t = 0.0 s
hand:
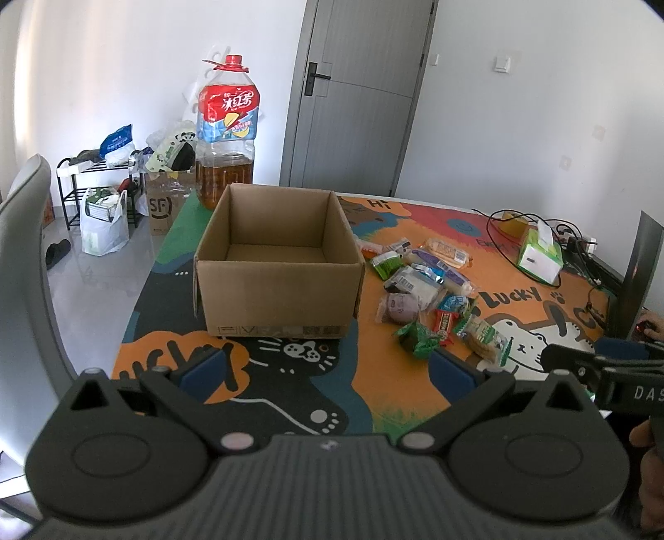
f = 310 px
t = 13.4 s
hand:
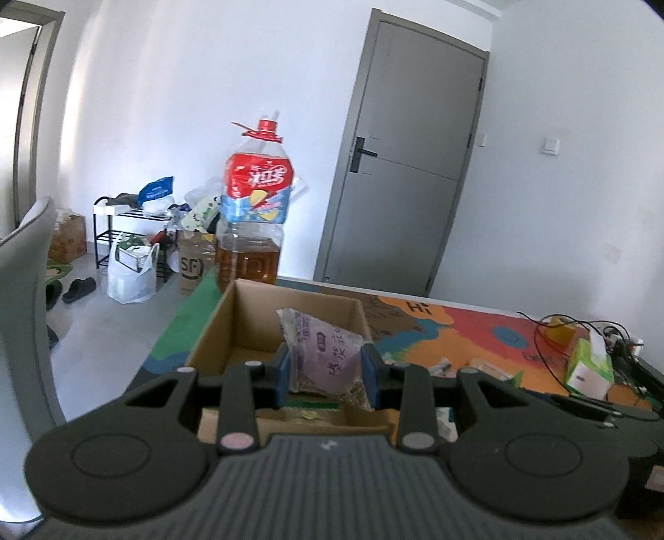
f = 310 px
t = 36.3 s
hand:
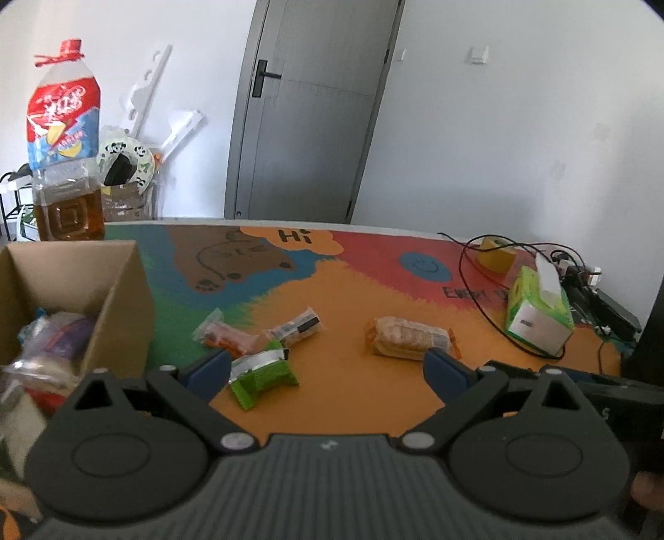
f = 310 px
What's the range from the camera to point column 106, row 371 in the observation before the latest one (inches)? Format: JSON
{"result_in": 42.8}
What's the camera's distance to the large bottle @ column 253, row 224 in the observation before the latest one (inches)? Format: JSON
{"result_in": 18.7}
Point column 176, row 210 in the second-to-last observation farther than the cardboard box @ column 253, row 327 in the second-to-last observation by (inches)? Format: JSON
{"result_in": 48.8}
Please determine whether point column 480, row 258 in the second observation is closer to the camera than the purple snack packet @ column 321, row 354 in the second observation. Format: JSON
{"result": false}
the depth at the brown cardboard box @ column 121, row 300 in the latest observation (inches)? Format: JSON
{"result_in": 6.7}
